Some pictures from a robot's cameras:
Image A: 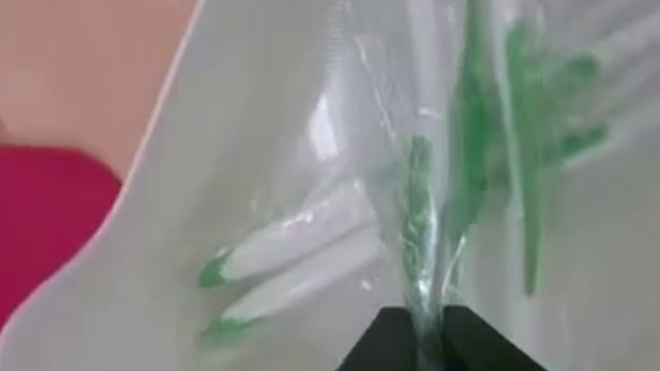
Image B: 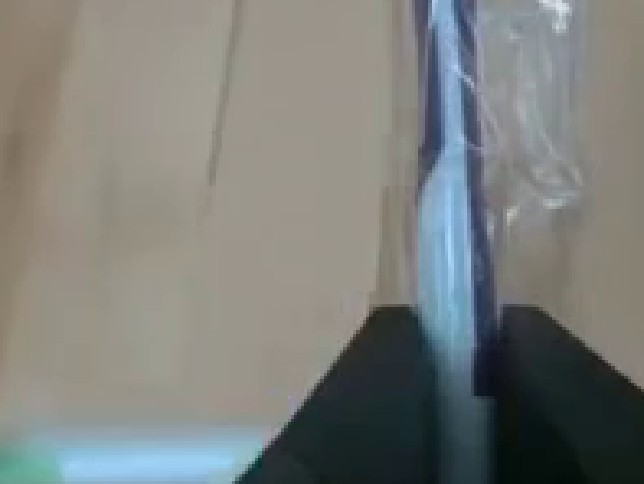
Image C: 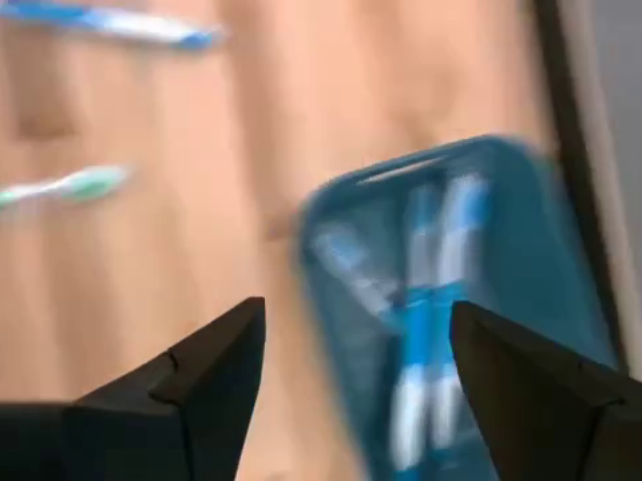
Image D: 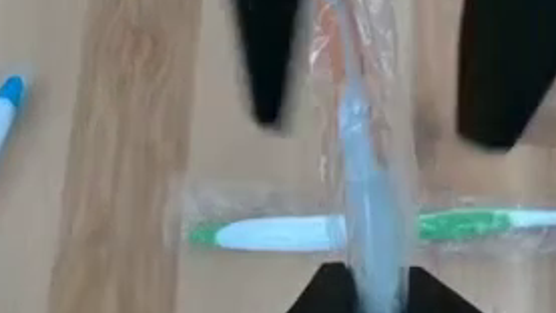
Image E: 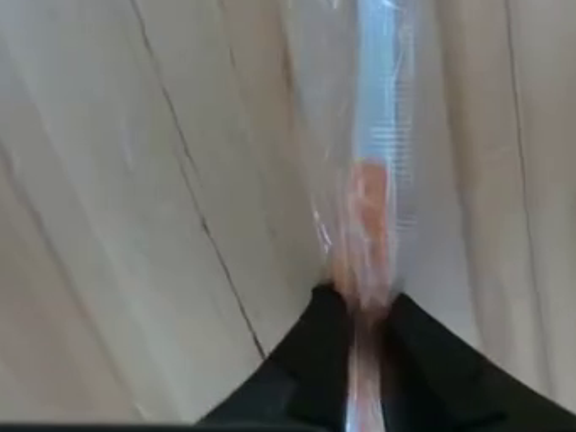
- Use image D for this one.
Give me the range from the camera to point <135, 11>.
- about 27.3 centimeters
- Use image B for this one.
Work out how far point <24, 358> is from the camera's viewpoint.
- about 25.7 centimeters
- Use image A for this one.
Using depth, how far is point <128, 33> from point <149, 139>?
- about 3.6 centimeters
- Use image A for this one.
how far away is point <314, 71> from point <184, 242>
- about 6.7 centimeters
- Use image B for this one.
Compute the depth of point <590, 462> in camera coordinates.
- about 7.2 centimeters
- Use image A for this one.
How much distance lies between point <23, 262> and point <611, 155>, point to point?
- about 19.3 centimeters
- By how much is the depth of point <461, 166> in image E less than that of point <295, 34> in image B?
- 19.8 centimeters
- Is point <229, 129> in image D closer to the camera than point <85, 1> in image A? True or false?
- false
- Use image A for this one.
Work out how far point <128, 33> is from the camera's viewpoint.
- about 21.2 centimeters
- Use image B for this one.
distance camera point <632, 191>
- about 25.0 centimeters
